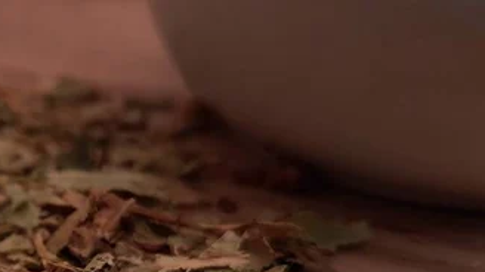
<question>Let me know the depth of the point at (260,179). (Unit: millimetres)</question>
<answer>185 millimetres</answer>
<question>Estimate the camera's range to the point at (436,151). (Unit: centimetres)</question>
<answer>16.2 centimetres</answer>
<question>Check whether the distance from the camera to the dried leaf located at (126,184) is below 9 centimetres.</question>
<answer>no</answer>
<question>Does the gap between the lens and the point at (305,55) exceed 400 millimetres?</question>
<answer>no</answer>
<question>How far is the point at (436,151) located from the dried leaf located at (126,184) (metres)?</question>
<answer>0.039 metres</answer>
